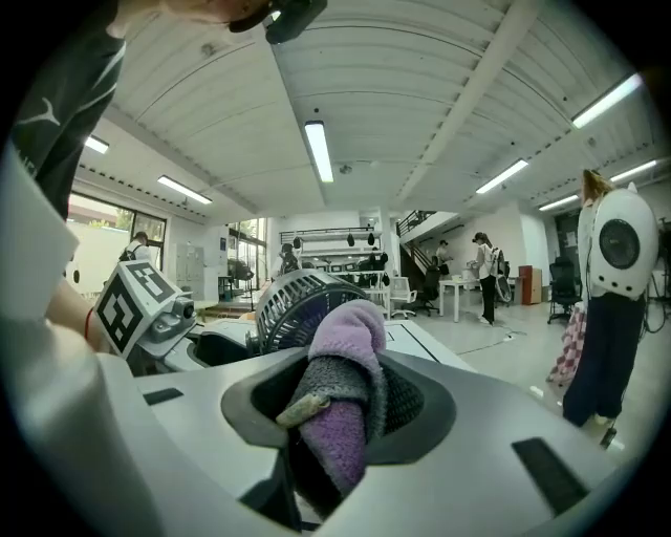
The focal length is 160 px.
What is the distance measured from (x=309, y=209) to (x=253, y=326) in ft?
12.59

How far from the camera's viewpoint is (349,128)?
1725mm

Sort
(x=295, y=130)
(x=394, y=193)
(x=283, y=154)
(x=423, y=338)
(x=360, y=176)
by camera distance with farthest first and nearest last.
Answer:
1. (x=394, y=193)
2. (x=360, y=176)
3. (x=283, y=154)
4. (x=295, y=130)
5. (x=423, y=338)

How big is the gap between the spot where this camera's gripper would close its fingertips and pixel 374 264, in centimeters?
330.8

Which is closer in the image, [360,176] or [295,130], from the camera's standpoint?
[295,130]

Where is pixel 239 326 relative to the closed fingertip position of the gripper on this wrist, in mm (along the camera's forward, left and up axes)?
(425, 374, -164)

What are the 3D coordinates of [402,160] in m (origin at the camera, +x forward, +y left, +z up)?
(2.375, -1.127, 1.944)

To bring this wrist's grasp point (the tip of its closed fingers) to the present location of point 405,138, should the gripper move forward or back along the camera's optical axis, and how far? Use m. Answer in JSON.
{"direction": "forward", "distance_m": 1.752}

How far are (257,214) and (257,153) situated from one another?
2.22 meters

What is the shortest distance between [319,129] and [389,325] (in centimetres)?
197.5

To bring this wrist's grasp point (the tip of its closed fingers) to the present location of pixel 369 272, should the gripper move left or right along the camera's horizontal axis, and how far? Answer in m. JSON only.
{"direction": "right", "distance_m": 0.654}

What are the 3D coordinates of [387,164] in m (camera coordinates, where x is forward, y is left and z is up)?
(2.499, -0.887, 1.934)

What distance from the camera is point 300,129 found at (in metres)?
1.53

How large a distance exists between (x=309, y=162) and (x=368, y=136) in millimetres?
966

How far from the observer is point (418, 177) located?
2585 millimetres

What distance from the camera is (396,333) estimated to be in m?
0.46

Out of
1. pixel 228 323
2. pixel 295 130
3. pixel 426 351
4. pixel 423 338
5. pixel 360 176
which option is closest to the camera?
pixel 426 351

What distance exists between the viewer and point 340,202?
12.602 ft

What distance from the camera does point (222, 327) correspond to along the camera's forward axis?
0.50 meters

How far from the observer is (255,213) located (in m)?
3.92

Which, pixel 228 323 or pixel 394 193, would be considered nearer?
pixel 228 323

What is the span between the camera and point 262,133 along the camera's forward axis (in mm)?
1645

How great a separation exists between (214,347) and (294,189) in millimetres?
3681

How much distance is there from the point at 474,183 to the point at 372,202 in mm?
2491

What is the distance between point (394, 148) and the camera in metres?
2.09

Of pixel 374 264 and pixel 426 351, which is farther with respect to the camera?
pixel 374 264

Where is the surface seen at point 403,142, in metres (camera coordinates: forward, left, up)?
(1.933, -0.987, 1.965)
